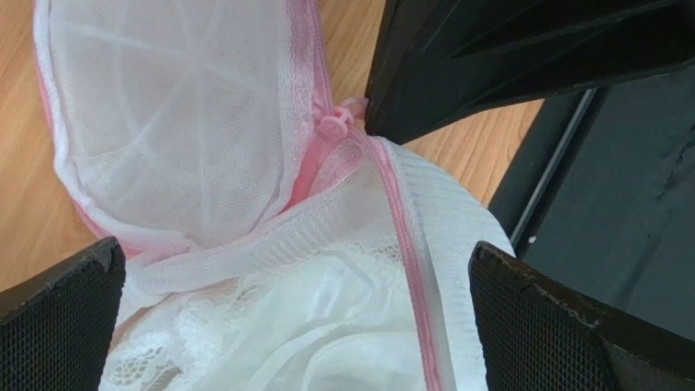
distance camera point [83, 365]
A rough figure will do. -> Point [83, 365] sits about 5 inches away.
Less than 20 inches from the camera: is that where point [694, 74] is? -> Yes.
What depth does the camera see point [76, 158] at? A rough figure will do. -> Roughly 10 inches from the viewpoint.
